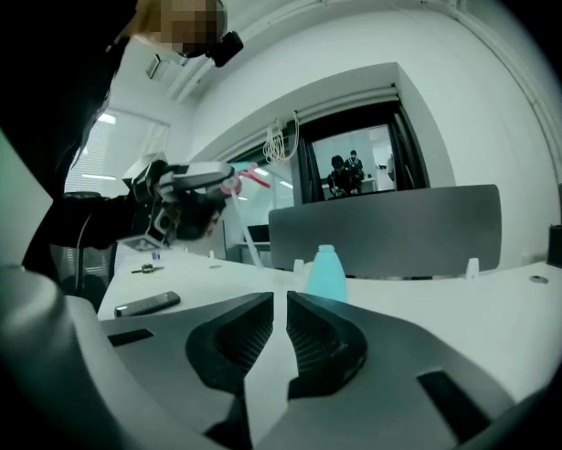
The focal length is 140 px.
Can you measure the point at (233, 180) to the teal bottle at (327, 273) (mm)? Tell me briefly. Estimated: 201 millimetres.
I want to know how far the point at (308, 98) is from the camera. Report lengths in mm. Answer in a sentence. It's roughly 698 millimetres from the lens.
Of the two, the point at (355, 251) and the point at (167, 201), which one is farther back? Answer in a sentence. The point at (355, 251) is further.
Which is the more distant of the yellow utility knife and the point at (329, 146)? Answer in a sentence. I don't see a yellow utility knife.
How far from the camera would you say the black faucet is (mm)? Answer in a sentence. I can't find the black faucet in this picture.
